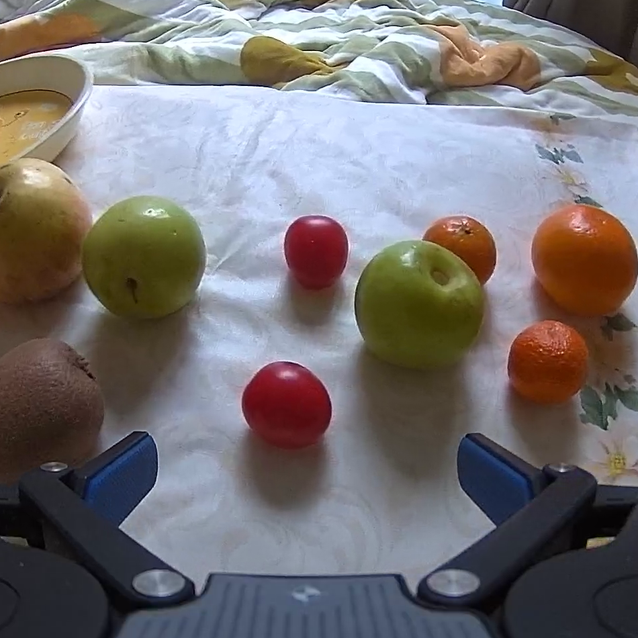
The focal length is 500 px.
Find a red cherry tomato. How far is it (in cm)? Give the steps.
Pixel: (286, 403)
Edges: (254, 374), (320, 440)
Apparent span = sqrt((320 - 254)^2 + (440 - 374)^2) = 93 px
Actual span: about 3.3 cm
Distance = focal length * actual span / apparent span = 500 * 3.3 / 93 = 17.7 cm
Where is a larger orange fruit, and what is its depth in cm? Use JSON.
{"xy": [585, 259], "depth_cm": 20.1}
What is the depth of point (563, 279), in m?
0.21
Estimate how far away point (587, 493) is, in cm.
7.5
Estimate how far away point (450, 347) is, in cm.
17.8
